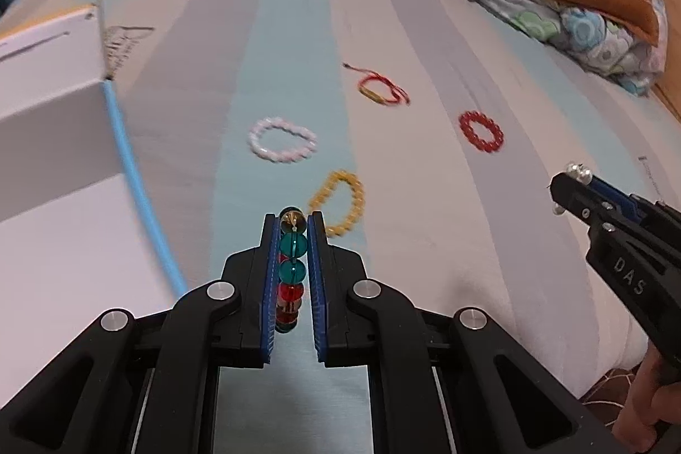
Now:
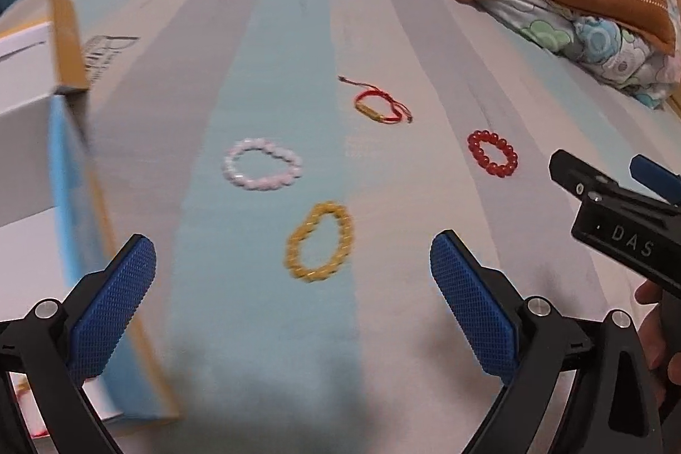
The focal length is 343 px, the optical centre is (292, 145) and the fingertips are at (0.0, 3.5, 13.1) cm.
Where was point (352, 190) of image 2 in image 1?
[360, 162]
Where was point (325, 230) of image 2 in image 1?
[340, 194]
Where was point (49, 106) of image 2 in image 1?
[103, 90]
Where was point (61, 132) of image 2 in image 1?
[119, 113]
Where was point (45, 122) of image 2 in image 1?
[104, 105]
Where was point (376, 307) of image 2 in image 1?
[386, 261]
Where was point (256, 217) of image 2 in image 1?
[281, 185]
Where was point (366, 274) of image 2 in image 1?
[376, 233]
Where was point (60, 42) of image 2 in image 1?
[103, 33]
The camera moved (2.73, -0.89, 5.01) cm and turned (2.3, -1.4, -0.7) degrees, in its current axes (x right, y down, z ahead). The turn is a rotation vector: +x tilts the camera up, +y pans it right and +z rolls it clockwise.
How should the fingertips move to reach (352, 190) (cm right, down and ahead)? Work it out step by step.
Same point in image 1: (360, 162)
Lens distortion: small
Without the rotation = (360, 162) rotated by (-2.3, 1.4, 0.7) degrees = (369, 177)
Parallax in x = 369 − 352 = 17 px
Pixels from centre = 369 − 292 = 77 px
Depth = (focal length × move right − pixels from centre × move ahead) ÷ parallax = (343 × 2.73 − 77 × 5.01) ÷ 17 = (936.39 − 385.77) ÷ 17 = 550.62 ÷ 17 = 32.4 cm
Right of the camera = (x − centre x) × depth ÷ focal length = (352 − 292) × 32.4 ÷ 343 = 5.7 cm
Down from the camera = (y − centre y) × depth ÷ focal length = (190 − 145) × 32.4 ÷ 343 = 4.3 cm
From the fingertips = (right, down, depth) − fingertips = (5.7, 4.3, 32.4) − (0.0, 3.5, 13.1) = (5.7, 0.8, 19.3) cm
Between the fingers? no
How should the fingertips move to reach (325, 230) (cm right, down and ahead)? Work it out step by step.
Same point in image 1: (340, 194)
Lens distortion: small
Without the rotation = (340, 194) rotated by (-2.3, 1.4, 0.7) degrees = (348, 209)
Parallax in x = 348 − 325 = 23 px
Pixels from centre = 348 − 292 = 56 px
Depth = (focal length × move right − pixels from centre × move ahead) ÷ parallax = (343 × 2.73 − 56 × 5.01) ÷ 23 = (936.39 − 280.56) ÷ 23 = 655.83 ÷ 23 = 28.5 cm
Right of the camera = (x − centre x) × depth ÷ focal length = (325 − 292) × 28.5 ÷ 343 = 2.7 cm
Down from the camera = (y − centre y) × depth ÷ focal length = (230 − 145) × 28.5 ÷ 343 = 7.1 cm
From the fingertips = (right, down, depth) − fingertips = (2.7, 7.1, 28.5) − (0.0, 3.5, 13.1) = (2.7, 3.6, 15.4) cm
Between the fingers? no
